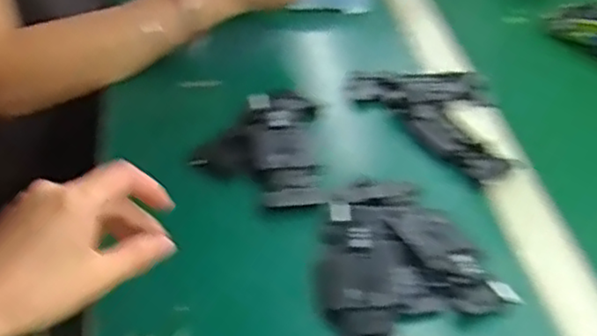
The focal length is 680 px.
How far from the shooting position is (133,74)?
0.629 metres

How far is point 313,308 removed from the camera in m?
0.431

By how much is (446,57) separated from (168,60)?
30.8 centimetres

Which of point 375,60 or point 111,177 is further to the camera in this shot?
point 375,60

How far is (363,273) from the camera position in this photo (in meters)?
0.446

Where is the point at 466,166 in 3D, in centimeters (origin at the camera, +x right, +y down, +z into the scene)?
(13.4, -0.1, 54.7)

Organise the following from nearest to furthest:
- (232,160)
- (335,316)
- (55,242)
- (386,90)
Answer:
(55,242) < (335,316) < (232,160) < (386,90)

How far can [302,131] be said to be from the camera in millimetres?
560

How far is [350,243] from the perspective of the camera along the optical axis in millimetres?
461

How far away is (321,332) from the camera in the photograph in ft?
1.376

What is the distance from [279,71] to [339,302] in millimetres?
355

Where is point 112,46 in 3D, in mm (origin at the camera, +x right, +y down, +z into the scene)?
(-166, -108, 608)

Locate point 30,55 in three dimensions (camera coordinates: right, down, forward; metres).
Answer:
(-0.231, -0.097, 0.583)

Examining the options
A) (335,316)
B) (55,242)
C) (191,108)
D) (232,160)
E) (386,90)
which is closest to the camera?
(55,242)

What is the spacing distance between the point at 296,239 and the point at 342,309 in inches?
2.71

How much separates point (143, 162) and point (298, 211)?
24.5cm

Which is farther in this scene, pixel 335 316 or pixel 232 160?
pixel 232 160

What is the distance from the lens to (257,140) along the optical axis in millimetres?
545

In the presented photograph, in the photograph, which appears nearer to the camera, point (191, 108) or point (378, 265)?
point (378, 265)

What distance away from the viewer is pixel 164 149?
2.273 feet

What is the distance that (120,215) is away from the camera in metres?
0.391

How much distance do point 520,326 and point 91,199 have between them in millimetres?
274

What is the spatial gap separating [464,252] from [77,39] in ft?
1.244
